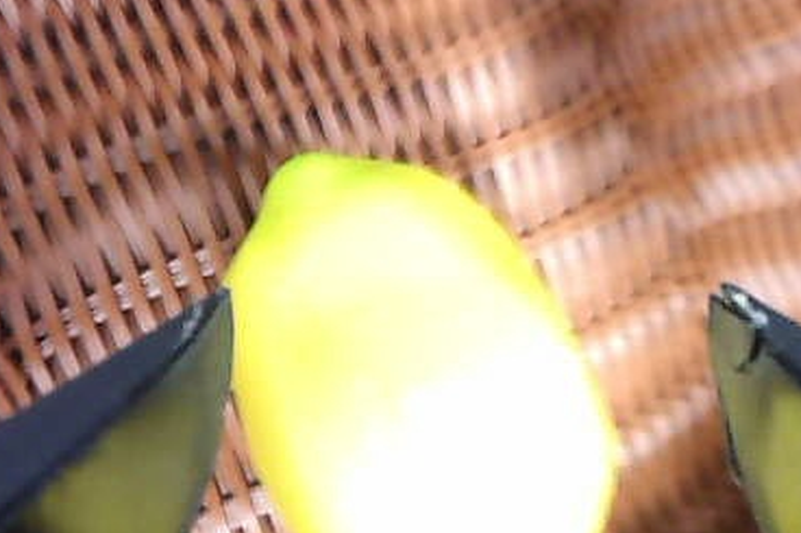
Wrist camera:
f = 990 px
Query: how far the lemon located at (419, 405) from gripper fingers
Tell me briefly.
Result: Approximately 1.4in.
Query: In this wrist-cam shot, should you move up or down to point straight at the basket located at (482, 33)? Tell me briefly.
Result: Head up to aim at the basket located at (482, 33).
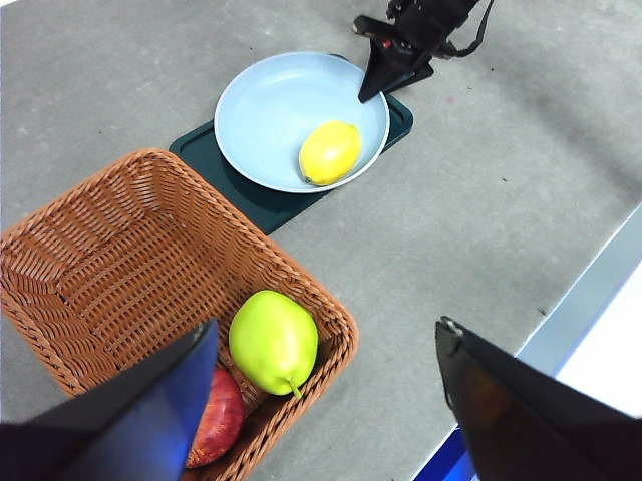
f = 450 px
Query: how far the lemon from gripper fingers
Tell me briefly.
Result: Approximately 14.3in.
